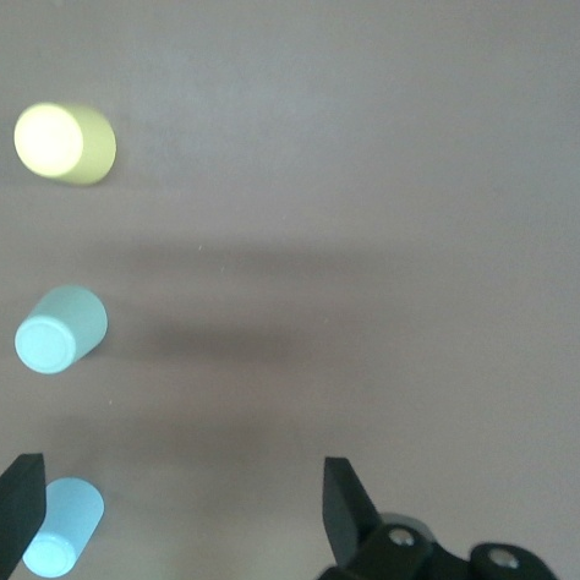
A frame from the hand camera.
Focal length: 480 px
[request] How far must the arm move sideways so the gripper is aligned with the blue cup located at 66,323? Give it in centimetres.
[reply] left by 12.7 cm
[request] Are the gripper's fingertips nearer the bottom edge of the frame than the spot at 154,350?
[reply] yes
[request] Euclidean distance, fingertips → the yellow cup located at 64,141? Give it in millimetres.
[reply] ~306 mm
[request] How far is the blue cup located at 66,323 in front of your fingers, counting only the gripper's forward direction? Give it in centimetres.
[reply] ~26.9 cm
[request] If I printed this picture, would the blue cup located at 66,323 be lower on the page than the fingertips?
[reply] no
